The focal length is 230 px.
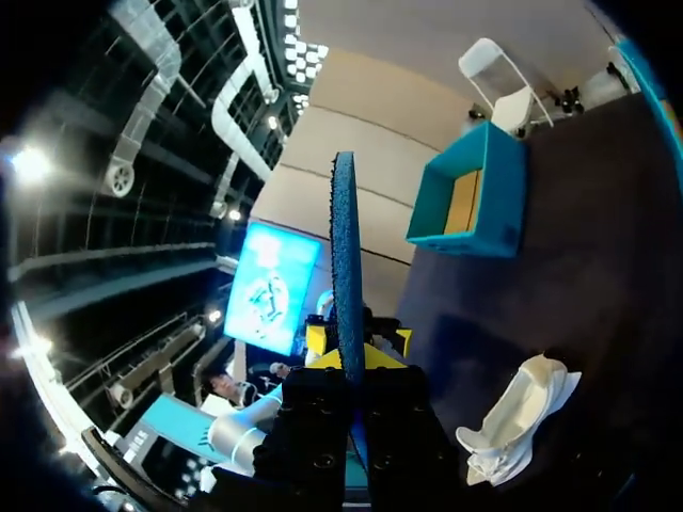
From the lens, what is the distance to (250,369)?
2.211m

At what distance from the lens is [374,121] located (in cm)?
215.3

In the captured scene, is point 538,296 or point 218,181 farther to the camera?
point 218,181

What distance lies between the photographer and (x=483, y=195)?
1.236ft

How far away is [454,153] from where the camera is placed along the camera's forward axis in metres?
0.576

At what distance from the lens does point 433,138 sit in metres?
2.218

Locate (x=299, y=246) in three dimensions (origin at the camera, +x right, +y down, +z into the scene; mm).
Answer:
(-481, -129, 1839)

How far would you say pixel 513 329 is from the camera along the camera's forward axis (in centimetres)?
35.7

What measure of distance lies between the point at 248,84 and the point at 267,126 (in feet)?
4.532

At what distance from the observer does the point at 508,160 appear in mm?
389

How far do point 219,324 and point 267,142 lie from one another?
5.000m

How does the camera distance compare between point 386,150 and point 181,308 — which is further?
point 181,308

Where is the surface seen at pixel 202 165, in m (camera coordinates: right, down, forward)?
(-3.336, -2.084, 3.679)

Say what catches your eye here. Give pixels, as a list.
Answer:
- thin black foam insole (344, 244)

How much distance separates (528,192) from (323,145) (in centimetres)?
216.4

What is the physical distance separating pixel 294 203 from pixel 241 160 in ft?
13.155

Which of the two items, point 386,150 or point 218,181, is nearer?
point 386,150

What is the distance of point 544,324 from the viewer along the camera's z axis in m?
0.285
